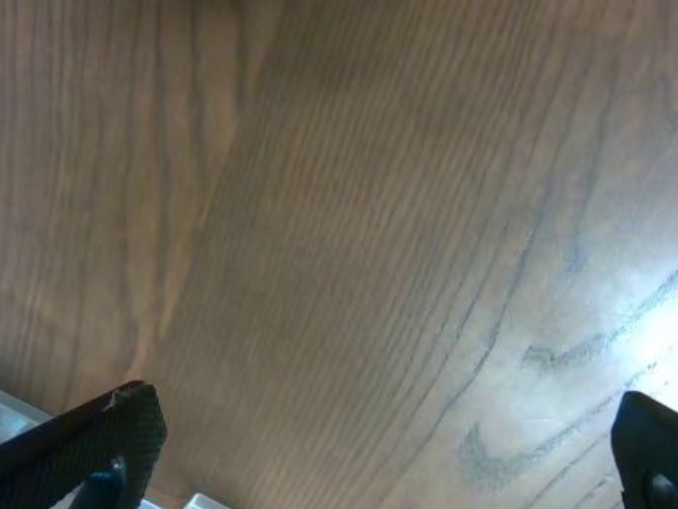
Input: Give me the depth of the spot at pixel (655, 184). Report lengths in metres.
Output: 0.196
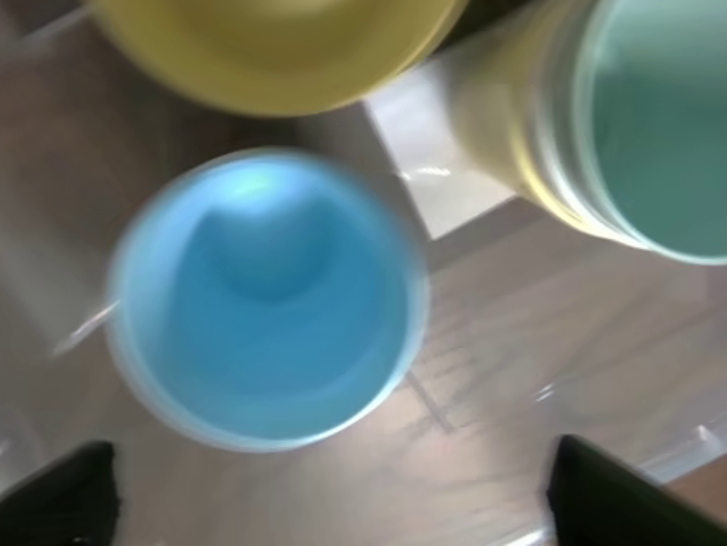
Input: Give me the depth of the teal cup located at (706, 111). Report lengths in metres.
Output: 0.171
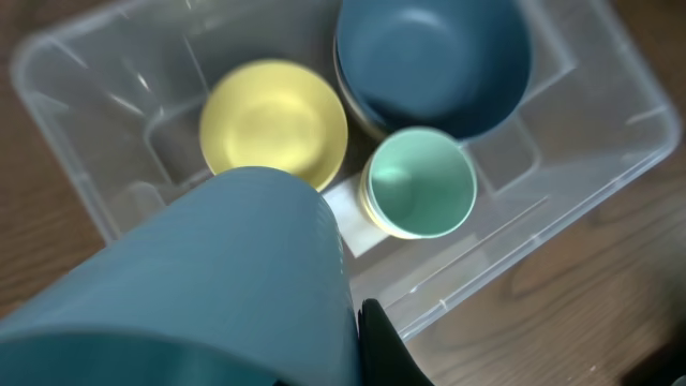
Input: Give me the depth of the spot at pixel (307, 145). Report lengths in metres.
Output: 0.332
